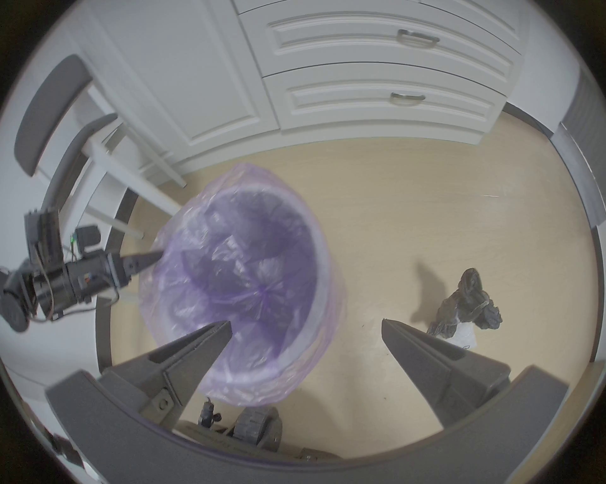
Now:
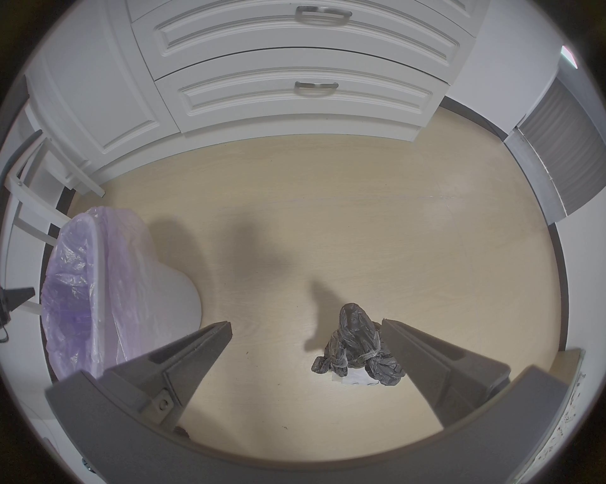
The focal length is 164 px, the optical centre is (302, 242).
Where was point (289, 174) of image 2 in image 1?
[386, 172]
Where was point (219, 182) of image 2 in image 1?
[323, 176]
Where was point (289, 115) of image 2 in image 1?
[380, 120]
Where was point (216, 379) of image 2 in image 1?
[329, 353]
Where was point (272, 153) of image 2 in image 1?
[366, 153]
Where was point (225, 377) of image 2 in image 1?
[338, 350]
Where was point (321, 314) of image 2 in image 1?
[424, 290]
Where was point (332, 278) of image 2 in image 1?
[432, 261]
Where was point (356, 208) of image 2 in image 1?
[444, 204]
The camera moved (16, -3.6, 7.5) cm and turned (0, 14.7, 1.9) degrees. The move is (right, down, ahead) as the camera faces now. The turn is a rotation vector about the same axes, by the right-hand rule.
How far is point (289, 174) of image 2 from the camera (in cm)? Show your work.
In image 1: (386, 172)
Lens distortion: too large to triangulate
Depth ≈ 41.2 cm
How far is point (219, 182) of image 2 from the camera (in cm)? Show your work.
In image 1: (323, 176)
Lens distortion: too large to triangulate
Depth ≈ 40.1 cm
